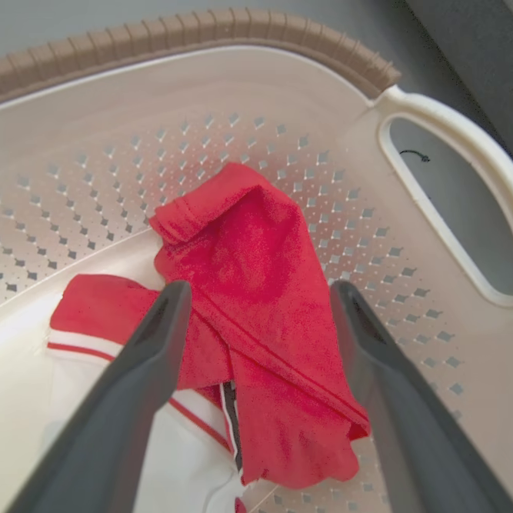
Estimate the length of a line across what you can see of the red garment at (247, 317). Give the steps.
Physical size ≈ 15.9 cm
Endpoints: (207, 181), (298, 488)
Size in pixels = √((298 − 207)² + (488 − 181)²) = 320 px
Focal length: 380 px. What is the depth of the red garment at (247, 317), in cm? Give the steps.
Distance from the camera = focal length × physical size / size in pixels = 380 × 15.9 / 320 = 18.9 cm
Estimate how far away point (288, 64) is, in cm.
15.7
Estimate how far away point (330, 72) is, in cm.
15.5
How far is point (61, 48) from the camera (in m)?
0.121
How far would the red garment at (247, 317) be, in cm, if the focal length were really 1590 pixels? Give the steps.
Distance from the camera = focal length × physical size / size in pixels = 1590 × 15.9 / 320 = 79.0 cm
